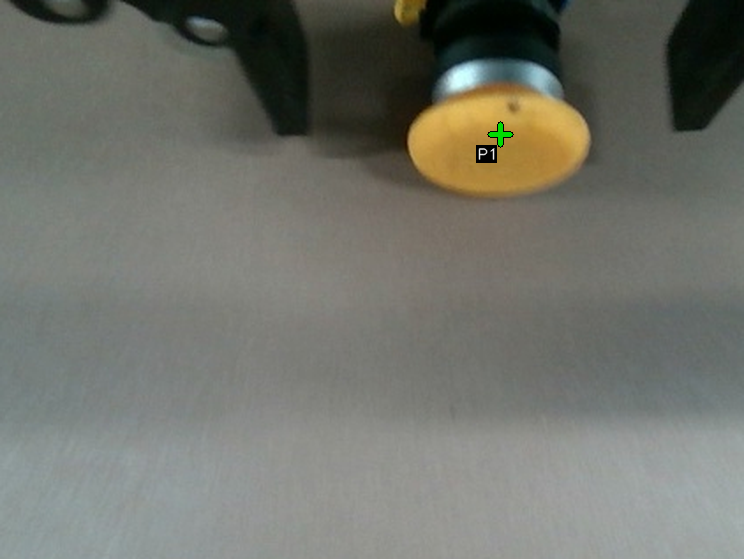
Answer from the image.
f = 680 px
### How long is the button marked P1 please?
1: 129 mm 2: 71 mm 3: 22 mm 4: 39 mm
4: 39 mm

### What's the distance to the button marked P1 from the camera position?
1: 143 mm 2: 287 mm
1: 143 mm

